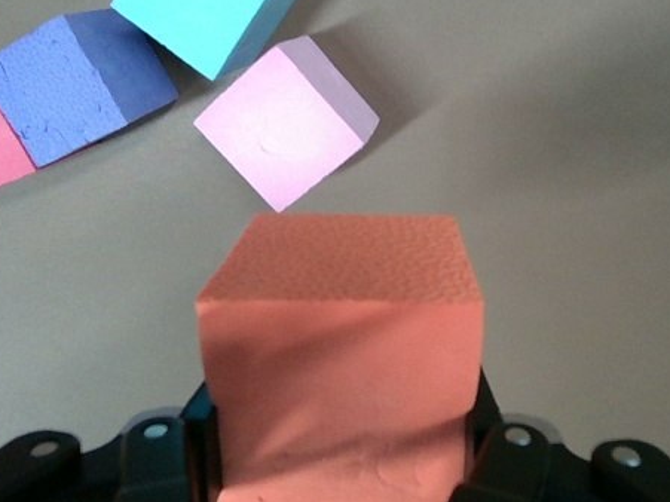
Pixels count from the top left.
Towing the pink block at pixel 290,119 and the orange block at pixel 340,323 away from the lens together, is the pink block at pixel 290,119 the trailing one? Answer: no
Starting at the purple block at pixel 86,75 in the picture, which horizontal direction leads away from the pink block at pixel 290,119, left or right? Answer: left
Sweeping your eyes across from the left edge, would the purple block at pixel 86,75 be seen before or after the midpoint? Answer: before
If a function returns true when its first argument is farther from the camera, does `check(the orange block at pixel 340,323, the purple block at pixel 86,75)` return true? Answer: no
